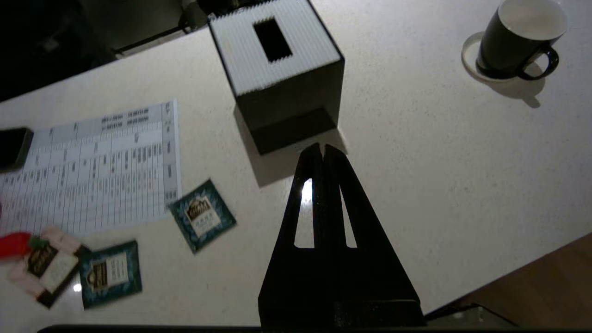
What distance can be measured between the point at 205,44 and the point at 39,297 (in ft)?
1.546

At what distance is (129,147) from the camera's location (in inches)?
18.92

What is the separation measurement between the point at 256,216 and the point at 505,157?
1.216 ft

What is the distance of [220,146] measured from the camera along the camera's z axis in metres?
0.474

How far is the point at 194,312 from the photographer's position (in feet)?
1.234

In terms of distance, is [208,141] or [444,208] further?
[208,141]

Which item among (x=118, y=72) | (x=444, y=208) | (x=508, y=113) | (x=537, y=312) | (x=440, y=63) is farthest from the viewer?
(x=537, y=312)

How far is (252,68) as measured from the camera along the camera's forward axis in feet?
1.120

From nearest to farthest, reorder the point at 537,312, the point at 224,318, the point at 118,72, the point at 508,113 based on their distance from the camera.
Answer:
the point at 224,318, the point at 508,113, the point at 118,72, the point at 537,312

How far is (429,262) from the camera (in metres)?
0.389

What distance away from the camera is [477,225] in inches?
15.85

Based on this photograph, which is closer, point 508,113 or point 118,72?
point 508,113

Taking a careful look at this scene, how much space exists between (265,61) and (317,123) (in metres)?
0.130

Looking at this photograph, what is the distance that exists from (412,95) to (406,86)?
0.067ft

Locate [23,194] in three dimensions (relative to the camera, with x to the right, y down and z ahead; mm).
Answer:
(-418, 36, 457)

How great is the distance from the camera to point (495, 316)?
0.895 m

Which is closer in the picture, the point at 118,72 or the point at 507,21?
the point at 507,21

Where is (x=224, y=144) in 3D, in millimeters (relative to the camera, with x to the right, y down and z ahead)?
(-115, -42, 475)

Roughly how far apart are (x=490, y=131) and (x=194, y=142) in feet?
1.503

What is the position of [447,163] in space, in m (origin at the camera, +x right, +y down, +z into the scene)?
(0.220, -0.011, 0.439)

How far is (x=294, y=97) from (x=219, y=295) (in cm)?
26.6

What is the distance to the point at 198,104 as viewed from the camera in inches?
20.18

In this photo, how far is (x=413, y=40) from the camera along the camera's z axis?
531mm
